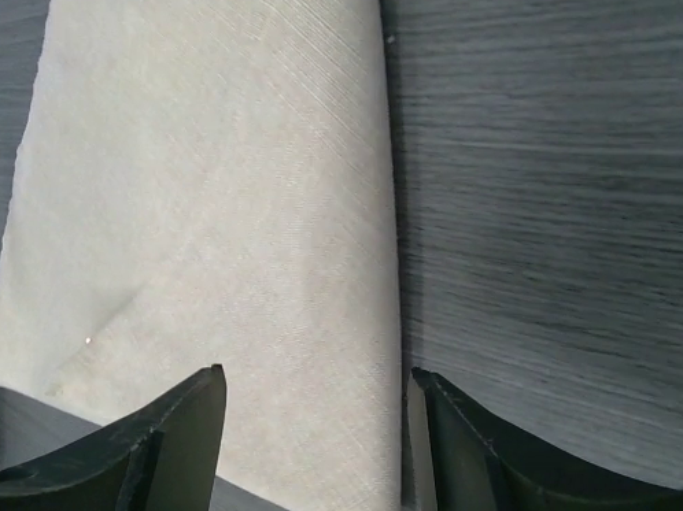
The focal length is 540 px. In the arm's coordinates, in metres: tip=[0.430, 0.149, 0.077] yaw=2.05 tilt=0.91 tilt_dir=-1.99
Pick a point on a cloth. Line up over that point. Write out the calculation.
Cloth: at (202, 217)
Going straight down, the gripper lands at: (418, 344)
Gap right in the image ~ -0.114 m
Gap up in the image ~ 0.042 m
Image right, in the arm's axes = (cos(yaw), sin(yaw)) = (cos(2.05), sin(2.05)) = (-0.461, 0.887)
Image up, in the arm's axes = (-sin(yaw), cos(yaw)) = (-0.887, -0.461)
Move = gap right * image right + gap up * image up = -0.114 * (-0.461, 0.887) + 0.042 * (-0.887, -0.461) = (0.015, -0.120) m
Target = tip + move = (0.430, 0.149) + (0.015, -0.120) = (0.445, 0.029) m
Length of the move = sqrt(0.015**2 + (-0.120)**2) = 0.121 m
Already lined up (within 0.02 m)? 0.121 >= 0.02, so no
